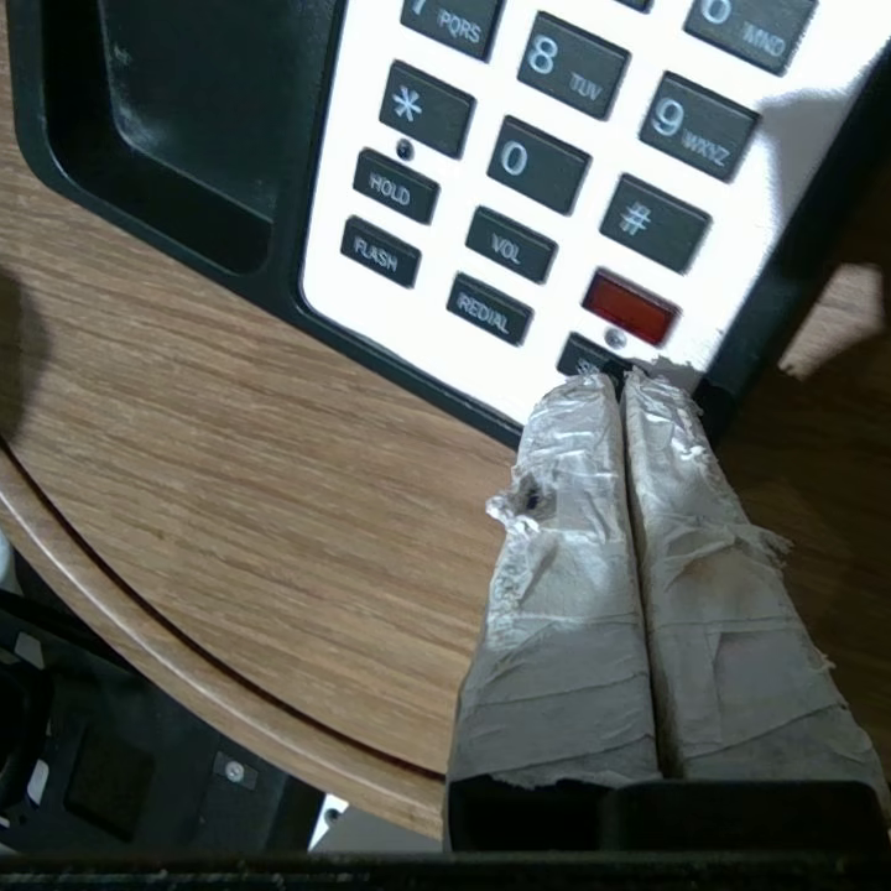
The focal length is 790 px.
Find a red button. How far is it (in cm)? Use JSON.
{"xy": [629, 306], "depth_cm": 12.3}
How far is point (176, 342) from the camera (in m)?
0.196
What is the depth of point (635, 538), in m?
0.097
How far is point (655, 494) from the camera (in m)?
0.098
